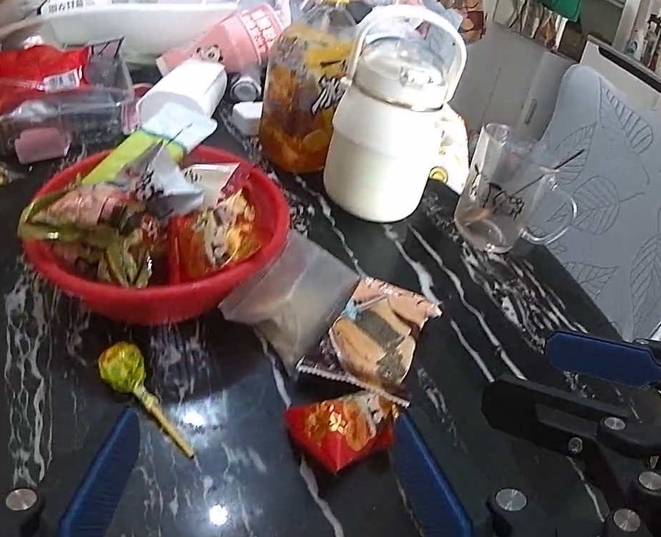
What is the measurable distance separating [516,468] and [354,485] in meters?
0.114

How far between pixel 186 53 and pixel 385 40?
31.8 centimetres

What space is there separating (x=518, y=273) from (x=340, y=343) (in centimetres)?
23.9

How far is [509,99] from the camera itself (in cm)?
203.1

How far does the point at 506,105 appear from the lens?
205.3 cm

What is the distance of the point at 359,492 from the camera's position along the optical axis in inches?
8.50

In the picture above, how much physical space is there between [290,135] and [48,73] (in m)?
0.293

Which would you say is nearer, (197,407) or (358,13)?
(197,407)

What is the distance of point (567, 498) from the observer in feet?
0.772

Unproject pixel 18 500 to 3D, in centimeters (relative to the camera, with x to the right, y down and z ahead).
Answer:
(-5.8, 4.4, 5.9)

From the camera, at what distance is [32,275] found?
0.269 meters

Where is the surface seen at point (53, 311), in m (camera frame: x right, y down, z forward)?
(-0.185, 0.027, 0.252)

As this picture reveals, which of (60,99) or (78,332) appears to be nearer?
(78,332)

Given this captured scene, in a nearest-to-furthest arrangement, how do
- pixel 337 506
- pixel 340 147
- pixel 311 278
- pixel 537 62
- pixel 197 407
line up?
pixel 337 506 → pixel 197 407 → pixel 311 278 → pixel 340 147 → pixel 537 62

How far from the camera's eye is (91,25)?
0.478 metres

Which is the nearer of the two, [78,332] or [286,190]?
[78,332]

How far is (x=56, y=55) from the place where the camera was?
401mm

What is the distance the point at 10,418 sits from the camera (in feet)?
0.616

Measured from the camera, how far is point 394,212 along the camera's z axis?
15.74 inches

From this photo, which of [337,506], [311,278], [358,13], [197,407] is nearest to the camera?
[337,506]

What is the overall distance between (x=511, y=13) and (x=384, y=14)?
2.354 m

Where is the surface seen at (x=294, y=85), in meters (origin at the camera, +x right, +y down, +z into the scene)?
(-0.029, -0.172, 0.384)

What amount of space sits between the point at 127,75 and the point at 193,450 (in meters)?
0.441
